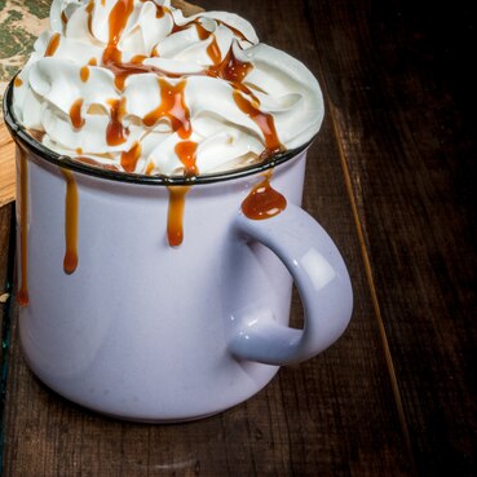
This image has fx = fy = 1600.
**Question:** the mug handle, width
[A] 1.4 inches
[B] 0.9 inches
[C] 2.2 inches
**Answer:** [A]

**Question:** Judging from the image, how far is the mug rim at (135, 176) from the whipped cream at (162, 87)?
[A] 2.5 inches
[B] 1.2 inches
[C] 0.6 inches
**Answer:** [B]

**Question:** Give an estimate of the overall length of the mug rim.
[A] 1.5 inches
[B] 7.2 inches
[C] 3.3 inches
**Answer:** [C]

